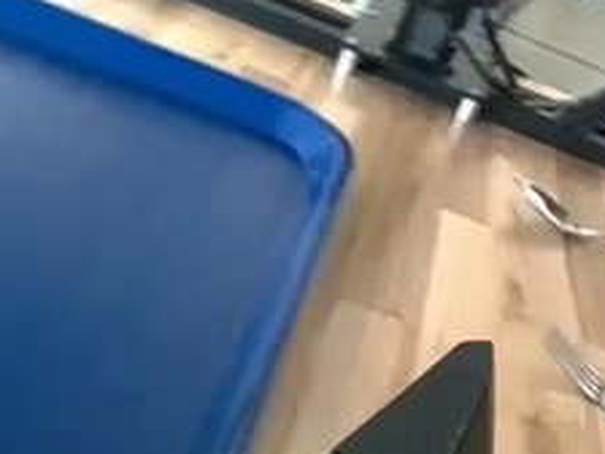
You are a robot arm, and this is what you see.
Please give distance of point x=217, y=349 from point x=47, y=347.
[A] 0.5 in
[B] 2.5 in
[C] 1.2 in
[B]
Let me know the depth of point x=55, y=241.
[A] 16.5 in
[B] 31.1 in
[A]
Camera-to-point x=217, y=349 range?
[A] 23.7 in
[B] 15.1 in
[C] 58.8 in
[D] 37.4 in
[B]
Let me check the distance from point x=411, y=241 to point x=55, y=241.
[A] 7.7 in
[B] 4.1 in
[A]
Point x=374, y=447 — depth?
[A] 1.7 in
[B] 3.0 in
[B]
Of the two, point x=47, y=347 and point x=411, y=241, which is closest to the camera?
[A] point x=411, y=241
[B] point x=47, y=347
[B]
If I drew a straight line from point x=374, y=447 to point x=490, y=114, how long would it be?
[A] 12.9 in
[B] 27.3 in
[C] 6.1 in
[B]
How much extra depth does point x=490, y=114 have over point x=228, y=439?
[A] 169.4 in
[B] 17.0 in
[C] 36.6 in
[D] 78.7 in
[B]
